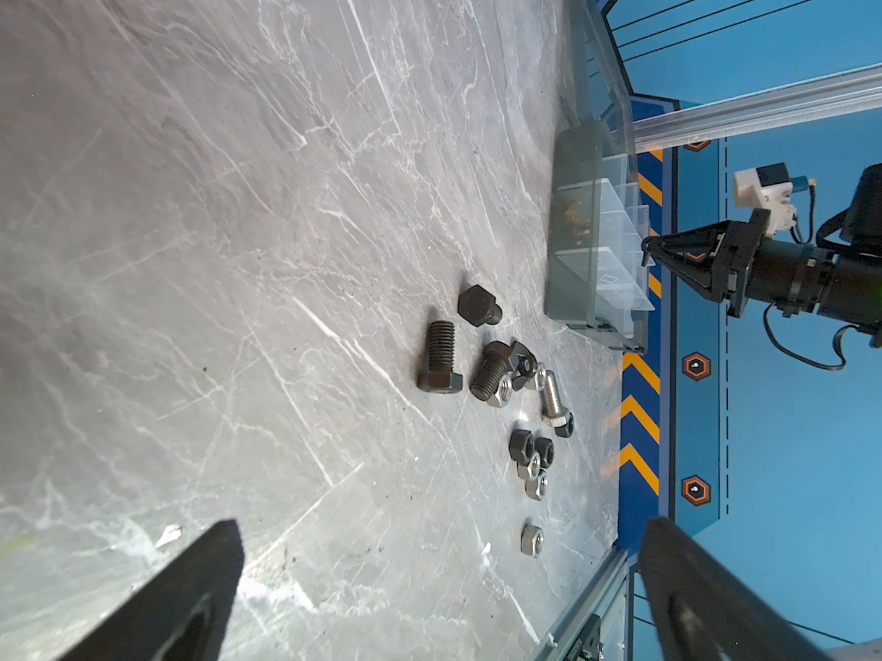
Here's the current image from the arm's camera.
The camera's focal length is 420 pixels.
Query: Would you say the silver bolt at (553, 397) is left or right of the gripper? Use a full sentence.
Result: Relative to the end effector, the silver bolt at (553, 397) falls on the right.
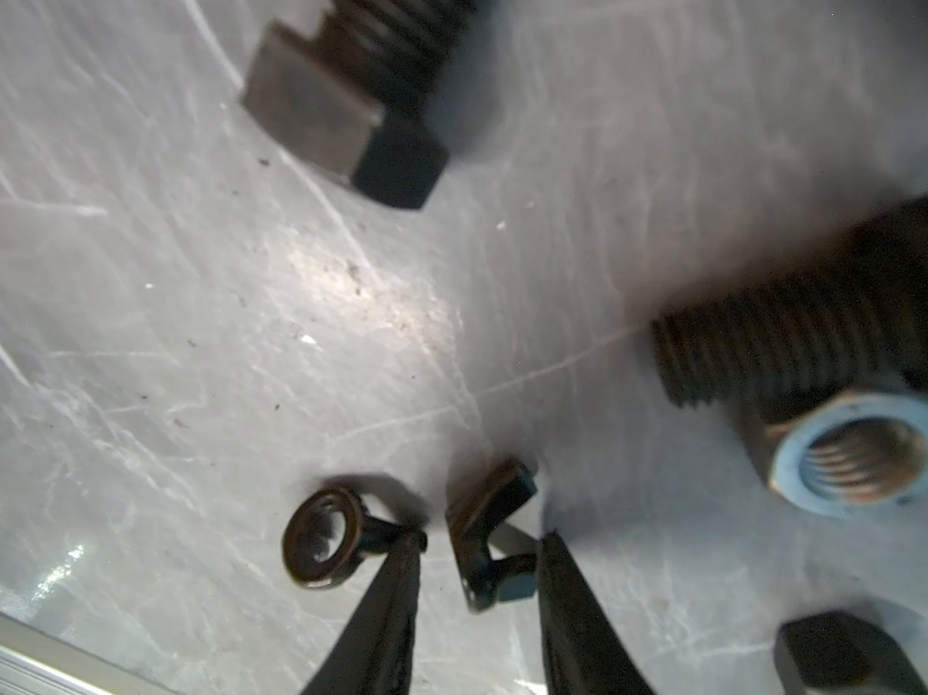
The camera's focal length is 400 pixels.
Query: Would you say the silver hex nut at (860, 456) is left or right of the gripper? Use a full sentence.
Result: Relative to the end effector, the silver hex nut at (860, 456) falls on the right.
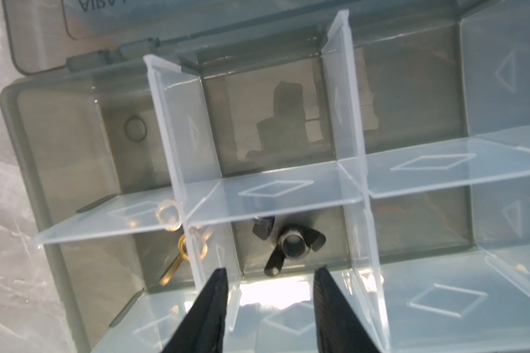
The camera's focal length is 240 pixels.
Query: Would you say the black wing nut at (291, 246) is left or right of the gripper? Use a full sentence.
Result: Relative to the end effector, the black wing nut at (291, 246) falls on the right.
